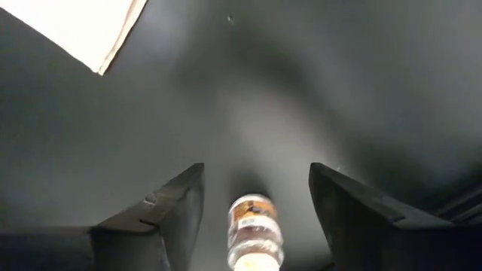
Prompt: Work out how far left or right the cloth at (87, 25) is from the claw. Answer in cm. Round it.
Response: 11 to the left

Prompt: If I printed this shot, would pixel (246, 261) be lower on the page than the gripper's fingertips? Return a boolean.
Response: true

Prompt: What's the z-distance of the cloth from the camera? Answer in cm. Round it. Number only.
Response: 15

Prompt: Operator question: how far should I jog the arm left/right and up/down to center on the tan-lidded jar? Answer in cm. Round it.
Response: 0 to the left, then 7 down

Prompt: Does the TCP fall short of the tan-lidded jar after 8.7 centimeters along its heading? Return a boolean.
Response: false

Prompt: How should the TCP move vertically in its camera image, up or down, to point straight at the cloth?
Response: up

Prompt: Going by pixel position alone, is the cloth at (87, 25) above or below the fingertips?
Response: above

